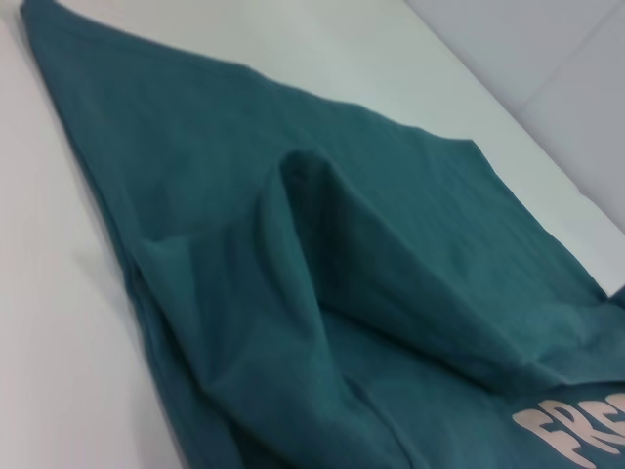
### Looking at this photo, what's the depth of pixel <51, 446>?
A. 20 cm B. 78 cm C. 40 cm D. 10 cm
A.

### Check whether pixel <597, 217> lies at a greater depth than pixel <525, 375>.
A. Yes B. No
A.

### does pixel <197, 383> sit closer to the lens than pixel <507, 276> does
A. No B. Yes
B.

